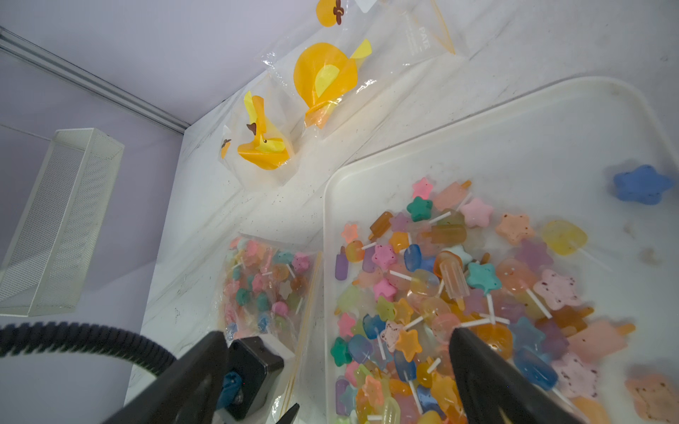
Question: How far are you from the ziploc bag at x=331, y=68? Measure from the fingertips.
Answer: ~30.5 cm.

Question: How big is the sideways gap from the hand to the white tray at x=541, y=152, and which way?
Answer: 16.3 cm right.

Question: How far does the arm still need to advance before the fingertips are even with the white tray at x=541, y=152?
Answer: ~12.6 cm.

